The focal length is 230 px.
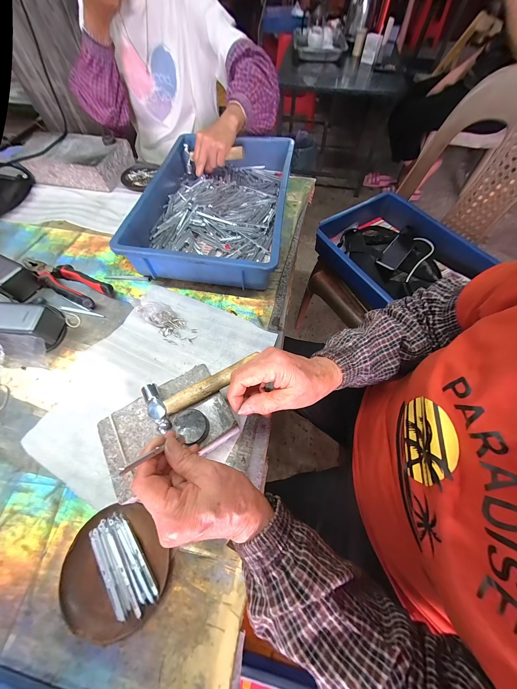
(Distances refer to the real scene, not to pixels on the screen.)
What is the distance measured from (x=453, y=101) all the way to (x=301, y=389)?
1797 mm

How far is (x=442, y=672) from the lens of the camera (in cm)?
18.9

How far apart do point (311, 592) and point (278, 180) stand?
77.0cm

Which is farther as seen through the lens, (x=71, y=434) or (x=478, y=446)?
(x=71, y=434)

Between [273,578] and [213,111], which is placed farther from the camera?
[213,111]

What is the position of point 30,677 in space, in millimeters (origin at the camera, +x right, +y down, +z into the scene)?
(-226, 330, 233)

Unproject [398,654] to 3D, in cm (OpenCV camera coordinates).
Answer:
(10.5, 23.3, 17.6)

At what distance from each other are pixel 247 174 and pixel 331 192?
1.455 meters

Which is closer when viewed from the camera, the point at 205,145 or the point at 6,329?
the point at 6,329

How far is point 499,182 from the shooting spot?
557mm

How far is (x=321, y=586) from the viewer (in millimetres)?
183

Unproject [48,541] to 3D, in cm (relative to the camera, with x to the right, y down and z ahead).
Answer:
(-25.2, 23.7, 28.2)

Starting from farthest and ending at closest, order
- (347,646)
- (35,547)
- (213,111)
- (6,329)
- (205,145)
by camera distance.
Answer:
(213,111) → (205,145) → (6,329) → (35,547) → (347,646)

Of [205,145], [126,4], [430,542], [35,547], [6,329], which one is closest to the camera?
[430,542]

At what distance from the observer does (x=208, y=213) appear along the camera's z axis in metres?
0.527

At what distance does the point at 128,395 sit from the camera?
35.2 centimetres

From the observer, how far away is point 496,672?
15.1 centimetres

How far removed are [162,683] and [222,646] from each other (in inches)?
2.53

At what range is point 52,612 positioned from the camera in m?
0.258

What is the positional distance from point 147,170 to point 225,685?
3.165 ft

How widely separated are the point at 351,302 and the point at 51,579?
0.743m

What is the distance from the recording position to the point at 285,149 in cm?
59.1

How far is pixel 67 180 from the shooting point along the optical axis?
606mm
